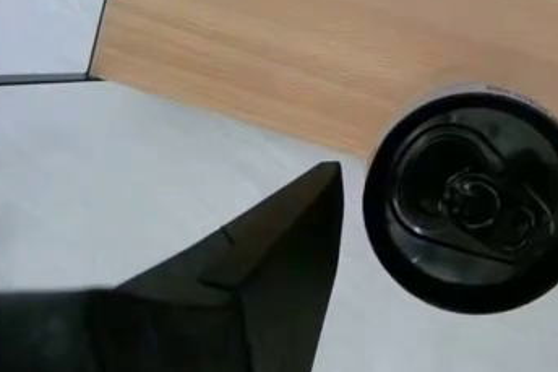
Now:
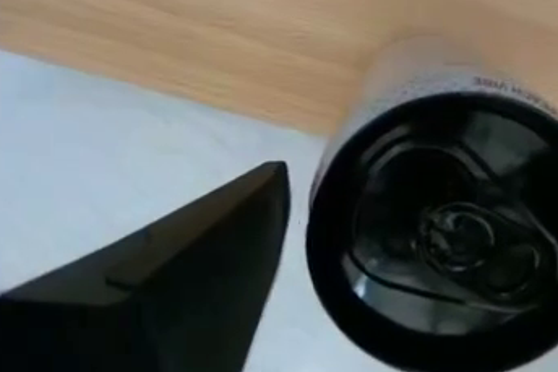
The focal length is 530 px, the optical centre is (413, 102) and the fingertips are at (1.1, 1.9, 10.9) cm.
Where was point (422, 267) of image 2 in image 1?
[446, 223]
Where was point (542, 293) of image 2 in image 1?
[538, 250]
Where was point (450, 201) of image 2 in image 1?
[468, 173]
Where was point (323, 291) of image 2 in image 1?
[376, 238]
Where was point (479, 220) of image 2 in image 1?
[489, 188]
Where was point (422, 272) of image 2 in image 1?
[446, 227]
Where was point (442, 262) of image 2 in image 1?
[461, 219]
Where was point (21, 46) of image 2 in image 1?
[133, 80]
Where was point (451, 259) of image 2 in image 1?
[468, 217]
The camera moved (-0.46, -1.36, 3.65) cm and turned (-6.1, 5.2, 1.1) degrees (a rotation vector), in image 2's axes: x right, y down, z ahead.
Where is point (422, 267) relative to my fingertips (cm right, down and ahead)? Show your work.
Match in image 1: (446, 223)
Lens distortion: small
With the camera's turn undone = (446, 223) rotated by (6.1, -5.2, -1.1) degrees = (399, 164)
Shift in y = 164 - 267 = -103 px
Pixels from centre = 164 - 102 = 62 px
Depth = (focal length × move down - pixels from centre × move ahead) / shift = (530 × (-1.36) - 62 × 3.65) / (-103) = (-720.8 - 226.3) / (-103) = -947.1 / (-103) = 9.2 cm
Right of the camera = (x - centre x) × depth / focal length = (422 - 413) × 9.2 / 530 = 0.2 cm
Down from the camera = (y - centre y) × depth / focal length = (267 - 102) × 9.2 / 530 = 2.9 cm
From the fingertips = (right, down, depth) - fingertips = (0.2, 2.9, 9.2) - (1.1, 1.9, 10.9) = (-0.9, 1.0, -1.7) cm
Between the fingers? yes
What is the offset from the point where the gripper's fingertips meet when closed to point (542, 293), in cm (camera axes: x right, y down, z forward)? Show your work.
Match in image 1: (538, 250)
Lens distortion: small
With the camera's turn undone = (538, 250) rotated by (6.1, -5.2, -1.1) degrees = (488, 187)
Shift in y = 187 - 293 = -106 px
Pixels from centre = 187 - 102 = 85 px
Depth = (focal length × move down - pixels from centre × move ahead) / shift = (530 × (-1.36) - 85 × 3.65) / (-106) = (-720.8 - 310.25) / (-106) = -1031.05 / (-106) = 9.7 cm
Right of the camera = (x - centre x) × depth / focal length = (542 - 413) × 9.7 / 530 = 2.4 cm
Down from the camera = (y - centre y) × depth / focal length = (293 - 102) × 9.7 / 530 = 3.5 cm
From the fingertips = (right, down, depth) - fingertips = (2.4, 3.5, 9.7) - (1.1, 1.9, 10.9) = (1.3, 1.6, -1.2) cm
Between the fingers? maybe
